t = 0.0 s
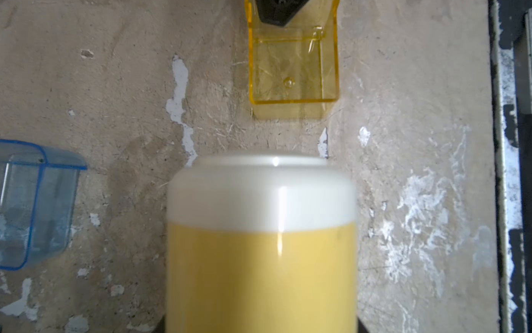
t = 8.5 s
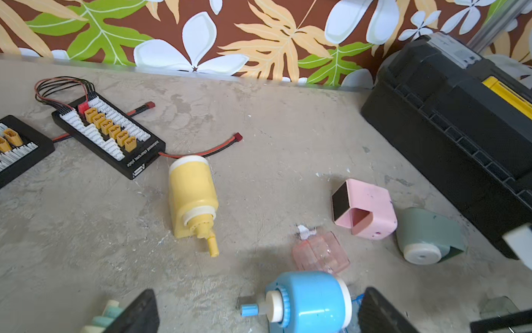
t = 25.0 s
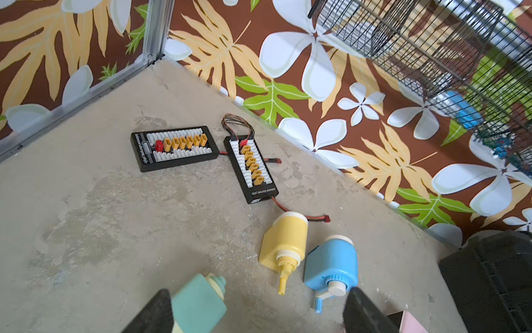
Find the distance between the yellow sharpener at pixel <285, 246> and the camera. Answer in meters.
0.372
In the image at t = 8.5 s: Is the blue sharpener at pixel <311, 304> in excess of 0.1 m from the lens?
yes
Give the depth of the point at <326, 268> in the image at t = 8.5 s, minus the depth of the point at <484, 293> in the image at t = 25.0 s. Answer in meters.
-0.172
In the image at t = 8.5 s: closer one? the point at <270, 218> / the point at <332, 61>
point at <270, 218>
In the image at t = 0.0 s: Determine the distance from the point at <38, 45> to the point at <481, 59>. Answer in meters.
0.282
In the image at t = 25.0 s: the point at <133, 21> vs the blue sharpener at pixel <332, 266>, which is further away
point at <133, 21>
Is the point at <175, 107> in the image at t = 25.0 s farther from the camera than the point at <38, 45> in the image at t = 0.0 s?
yes
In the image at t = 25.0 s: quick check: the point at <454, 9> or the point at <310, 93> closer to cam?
point at <454, 9>
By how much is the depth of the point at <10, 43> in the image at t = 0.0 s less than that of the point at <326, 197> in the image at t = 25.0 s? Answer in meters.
0.424
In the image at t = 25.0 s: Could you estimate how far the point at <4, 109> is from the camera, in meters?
0.361
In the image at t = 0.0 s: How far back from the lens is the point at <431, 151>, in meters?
0.146
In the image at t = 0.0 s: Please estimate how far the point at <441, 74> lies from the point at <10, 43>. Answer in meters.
0.278
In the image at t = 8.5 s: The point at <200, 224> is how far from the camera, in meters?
0.269
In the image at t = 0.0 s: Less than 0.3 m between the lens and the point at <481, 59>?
yes
